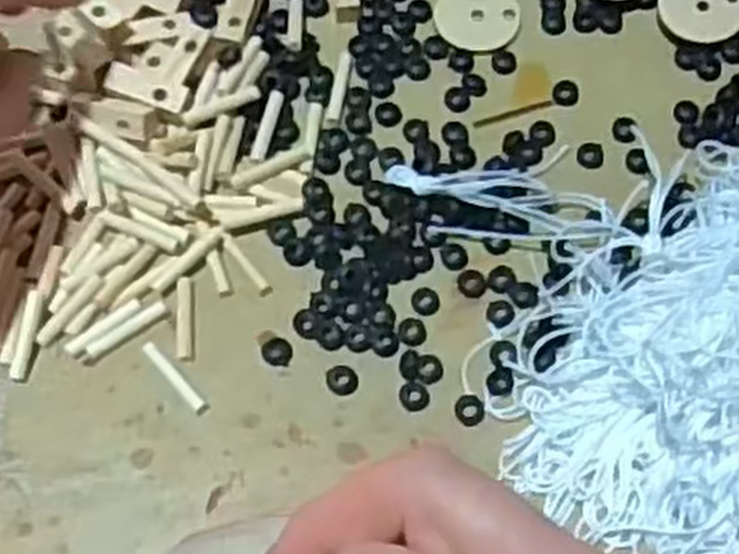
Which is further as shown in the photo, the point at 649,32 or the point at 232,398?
the point at 649,32

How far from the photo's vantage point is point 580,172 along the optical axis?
0.382 metres

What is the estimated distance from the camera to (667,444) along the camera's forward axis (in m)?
0.318

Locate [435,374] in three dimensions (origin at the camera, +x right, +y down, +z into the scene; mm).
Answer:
(23, 34, 350)

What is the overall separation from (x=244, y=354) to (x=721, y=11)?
0.231 meters

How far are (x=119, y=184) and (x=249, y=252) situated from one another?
5.3 cm

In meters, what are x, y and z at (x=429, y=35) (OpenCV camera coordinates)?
(0.025, -0.096, 0.413)

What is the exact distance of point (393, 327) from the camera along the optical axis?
1.176 feet

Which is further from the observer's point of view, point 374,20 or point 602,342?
point 374,20

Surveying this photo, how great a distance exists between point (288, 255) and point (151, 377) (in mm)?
64

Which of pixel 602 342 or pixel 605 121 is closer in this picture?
pixel 602 342

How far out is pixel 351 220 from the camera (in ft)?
1.234

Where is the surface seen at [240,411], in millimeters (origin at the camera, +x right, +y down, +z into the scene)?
(-43, 46, 347)

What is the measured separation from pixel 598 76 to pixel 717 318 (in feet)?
0.414

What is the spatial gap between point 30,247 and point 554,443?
196 millimetres

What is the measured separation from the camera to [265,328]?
0.359 meters

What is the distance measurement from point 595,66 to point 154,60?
0.171 meters

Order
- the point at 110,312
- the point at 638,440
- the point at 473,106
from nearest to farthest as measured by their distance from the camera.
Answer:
the point at 638,440, the point at 110,312, the point at 473,106

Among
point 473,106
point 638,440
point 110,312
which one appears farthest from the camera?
point 473,106

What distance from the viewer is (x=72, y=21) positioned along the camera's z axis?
1.290ft

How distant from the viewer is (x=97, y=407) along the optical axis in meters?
0.350

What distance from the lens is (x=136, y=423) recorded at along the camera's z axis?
347 millimetres

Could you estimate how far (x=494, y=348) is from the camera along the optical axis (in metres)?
0.352
